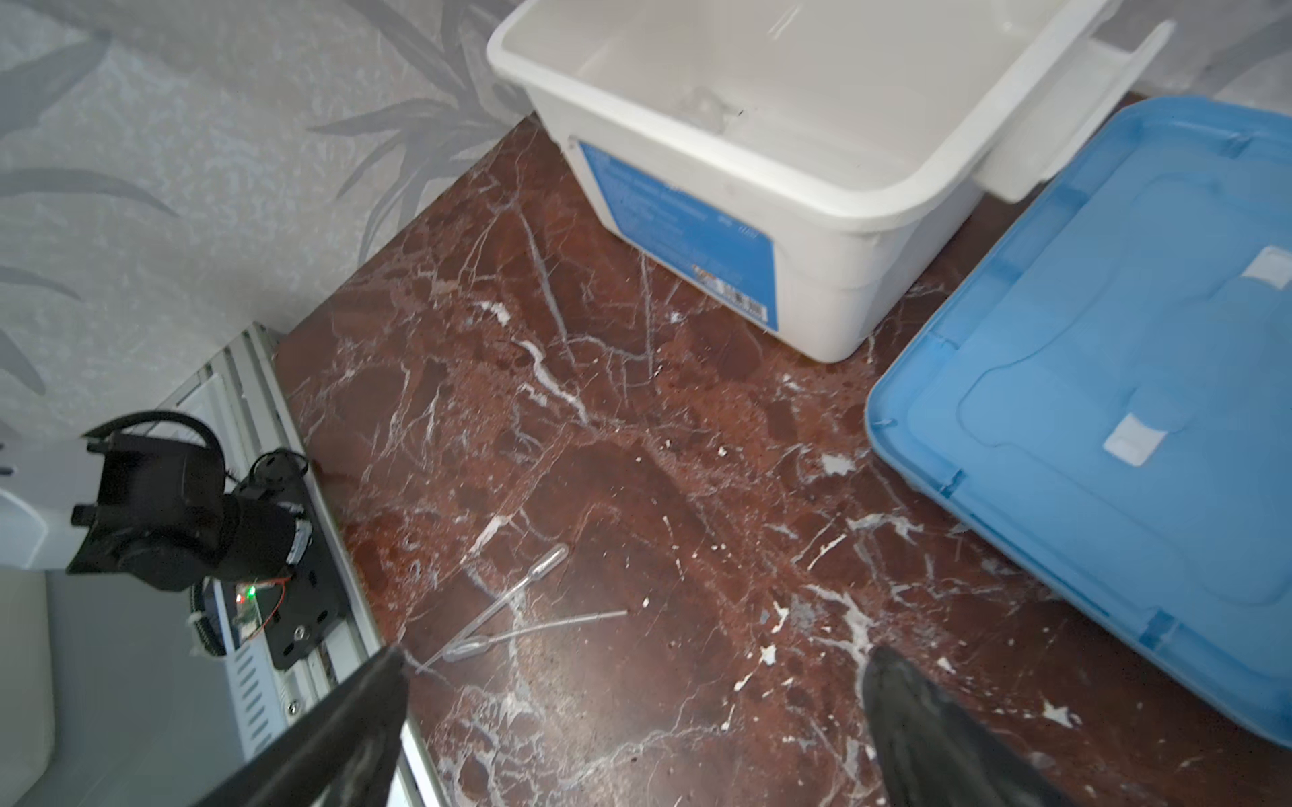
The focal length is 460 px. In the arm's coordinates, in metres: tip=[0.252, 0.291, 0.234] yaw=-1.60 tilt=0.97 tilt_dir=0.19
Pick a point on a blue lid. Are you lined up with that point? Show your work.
Blue lid: at (1083, 405)
Going straight down, the gripper lands at: (732, 657)
Gap right in the image ≈ 0.226 m
Gap up in the image ≈ 0.128 m
Image right, in the arm's axes = (cos(yaw), sin(yaw)) = (cos(-1.60), sin(-1.60)) = (-0.029, -1.000)
Image up, in the arm's axes = (-sin(yaw), cos(yaw)) = (1.000, -0.029)
Move = gap right × image right + gap up × image up = 0.226 × (-0.029, -1.000) + 0.128 × (1.000, -0.029) = (0.121, -0.230) m
Target = tip + move = (0.252, 0.291) + (0.121, -0.230) = (0.373, 0.061) m
Length of the move = √(0.121² + (-0.230)²) = 0.260 m
Lined up (within 0.02 m)? 0.260 ≥ 0.02, so no
